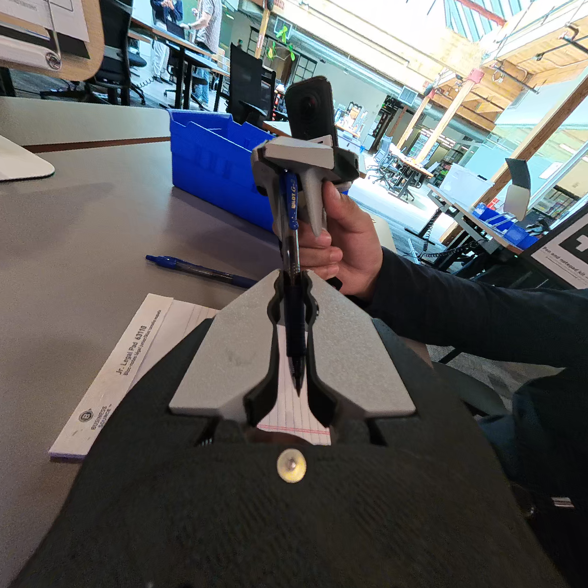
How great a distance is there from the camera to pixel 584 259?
777 mm

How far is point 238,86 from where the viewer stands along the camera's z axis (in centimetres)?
202.4

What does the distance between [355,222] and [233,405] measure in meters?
0.195

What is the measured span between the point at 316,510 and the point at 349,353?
4.3 cm

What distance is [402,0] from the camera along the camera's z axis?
465.3 centimetres

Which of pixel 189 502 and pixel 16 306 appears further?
pixel 16 306

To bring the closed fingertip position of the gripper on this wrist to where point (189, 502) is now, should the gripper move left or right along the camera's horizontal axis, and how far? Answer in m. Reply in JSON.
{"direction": "left", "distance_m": 0.019}

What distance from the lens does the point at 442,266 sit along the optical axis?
3.004m

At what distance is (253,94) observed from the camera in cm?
219.3

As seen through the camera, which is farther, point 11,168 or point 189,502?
point 11,168

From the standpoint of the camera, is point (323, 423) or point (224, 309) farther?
point (224, 309)

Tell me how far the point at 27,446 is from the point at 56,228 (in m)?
0.207

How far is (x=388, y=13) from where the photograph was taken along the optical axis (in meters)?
4.803

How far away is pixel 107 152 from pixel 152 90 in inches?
201.33

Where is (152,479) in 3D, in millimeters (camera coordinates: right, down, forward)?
(-27, 36, 48)

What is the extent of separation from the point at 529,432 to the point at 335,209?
412mm

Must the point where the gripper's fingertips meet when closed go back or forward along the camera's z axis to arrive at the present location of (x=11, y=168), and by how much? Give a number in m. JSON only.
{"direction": "forward", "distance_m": 0.122}

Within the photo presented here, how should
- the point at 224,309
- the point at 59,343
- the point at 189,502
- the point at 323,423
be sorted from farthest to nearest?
1. the point at 59,343
2. the point at 224,309
3. the point at 323,423
4. the point at 189,502

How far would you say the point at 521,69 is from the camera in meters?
4.791

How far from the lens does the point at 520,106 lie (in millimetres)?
4962

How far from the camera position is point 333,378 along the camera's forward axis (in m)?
0.072

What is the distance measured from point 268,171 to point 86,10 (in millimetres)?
305

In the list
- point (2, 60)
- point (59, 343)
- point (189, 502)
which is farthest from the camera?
point (2, 60)

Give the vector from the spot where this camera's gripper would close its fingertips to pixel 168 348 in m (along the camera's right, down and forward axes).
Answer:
(-0.098, 0.058, 0.042)

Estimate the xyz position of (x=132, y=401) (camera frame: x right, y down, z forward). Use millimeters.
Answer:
(-43, 29, 66)

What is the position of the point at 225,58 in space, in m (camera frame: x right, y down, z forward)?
(-1.114, -3.844, 4.035)

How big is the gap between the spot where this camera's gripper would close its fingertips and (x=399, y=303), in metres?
0.202
